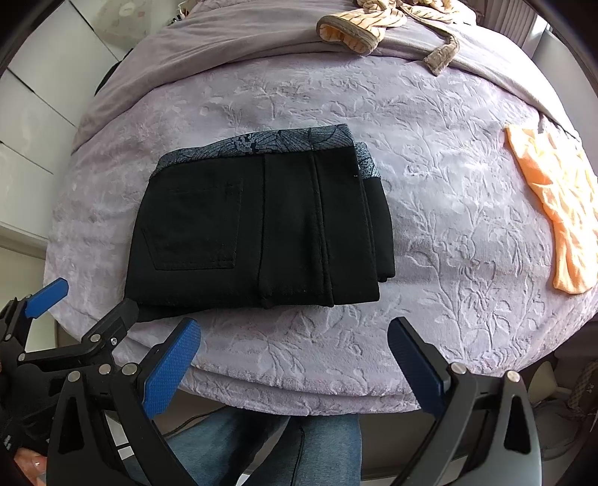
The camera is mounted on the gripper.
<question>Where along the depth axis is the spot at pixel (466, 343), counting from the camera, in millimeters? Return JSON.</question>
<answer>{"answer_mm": 203}</answer>
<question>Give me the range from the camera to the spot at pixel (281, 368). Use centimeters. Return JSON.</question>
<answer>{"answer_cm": 21.9}</answer>
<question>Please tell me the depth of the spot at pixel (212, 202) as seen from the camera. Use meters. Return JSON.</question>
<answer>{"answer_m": 0.228}</answer>
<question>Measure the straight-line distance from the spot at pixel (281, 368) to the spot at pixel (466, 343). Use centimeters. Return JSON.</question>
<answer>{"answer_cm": 22.4}</answer>
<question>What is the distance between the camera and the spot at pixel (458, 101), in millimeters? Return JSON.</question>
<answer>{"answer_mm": 267}</answer>
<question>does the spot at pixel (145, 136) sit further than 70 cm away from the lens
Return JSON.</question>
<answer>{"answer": false}</answer>
